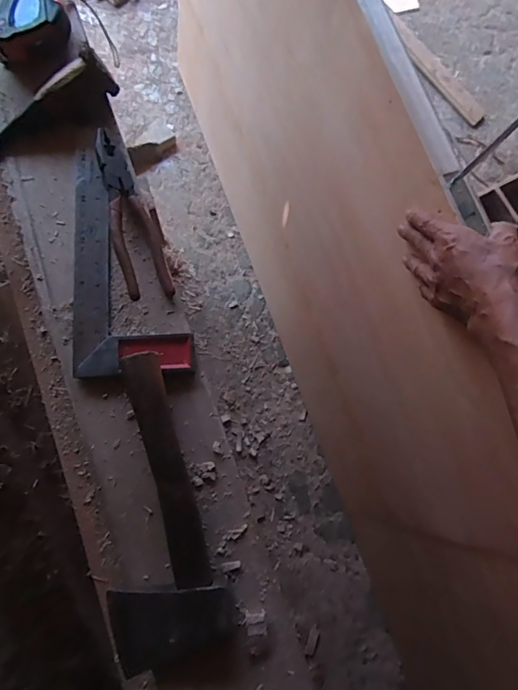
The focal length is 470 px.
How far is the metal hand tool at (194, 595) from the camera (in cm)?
44.1
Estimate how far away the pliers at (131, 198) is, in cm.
50.0
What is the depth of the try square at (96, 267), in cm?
50.0
